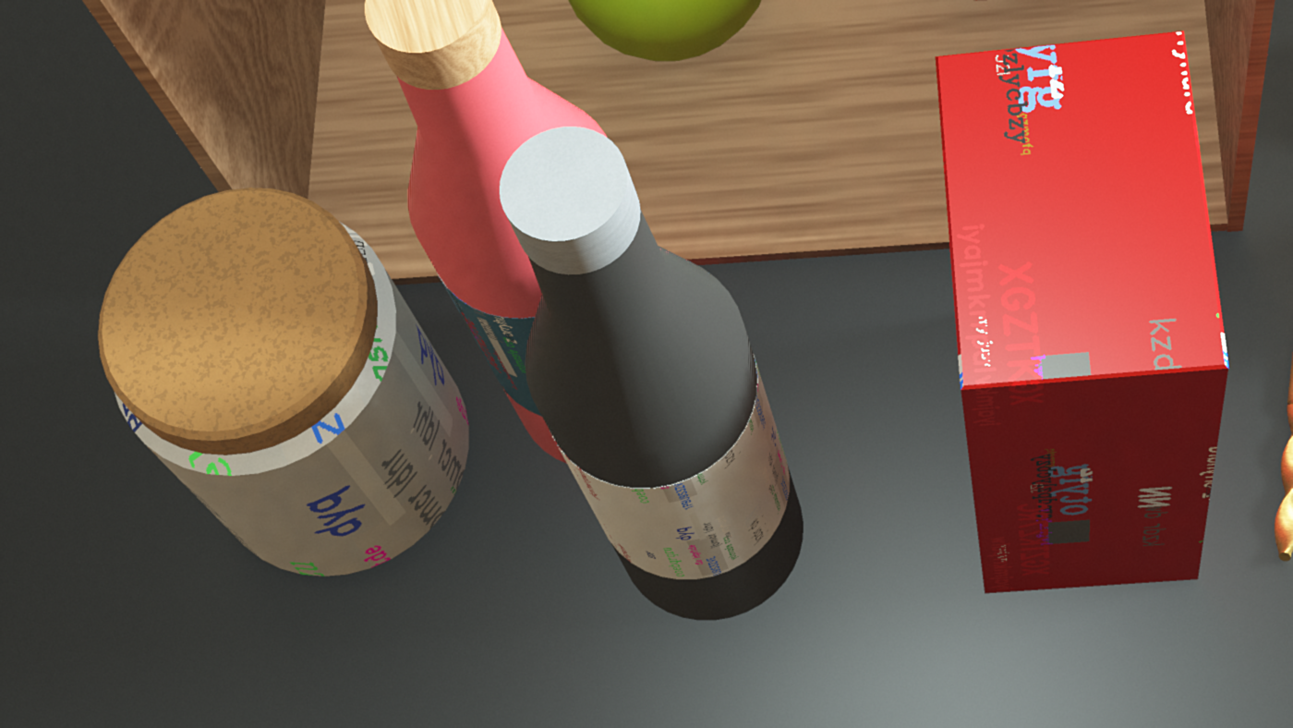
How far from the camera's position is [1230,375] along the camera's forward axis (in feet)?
2.34

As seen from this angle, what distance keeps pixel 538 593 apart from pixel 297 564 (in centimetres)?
7.8

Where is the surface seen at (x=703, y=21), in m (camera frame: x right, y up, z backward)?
(0.019, 0.114, -0.749)

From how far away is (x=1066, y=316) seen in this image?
22.00 inches

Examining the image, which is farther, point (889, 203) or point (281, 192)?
point (889, 203)

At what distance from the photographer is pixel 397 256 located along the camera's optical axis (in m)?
0.78

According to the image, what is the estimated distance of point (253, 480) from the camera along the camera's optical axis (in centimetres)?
65.7

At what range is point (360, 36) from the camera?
2.693ft

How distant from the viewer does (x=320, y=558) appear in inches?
28.24

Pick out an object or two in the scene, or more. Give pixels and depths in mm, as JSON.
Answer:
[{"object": "box", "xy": [1083, 309], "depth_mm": 559}]

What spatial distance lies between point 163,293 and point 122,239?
158 millimetres

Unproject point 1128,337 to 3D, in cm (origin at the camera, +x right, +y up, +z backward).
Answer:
(11.9, 0.6, -55.4)

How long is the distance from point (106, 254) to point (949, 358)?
304 mm

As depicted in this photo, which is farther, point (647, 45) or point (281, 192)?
point (647, 45)

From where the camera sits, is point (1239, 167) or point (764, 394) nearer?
point (764, 394)

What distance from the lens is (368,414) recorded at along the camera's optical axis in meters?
0.66

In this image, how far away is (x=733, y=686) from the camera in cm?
69.9

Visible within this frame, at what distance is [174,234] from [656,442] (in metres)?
0.18
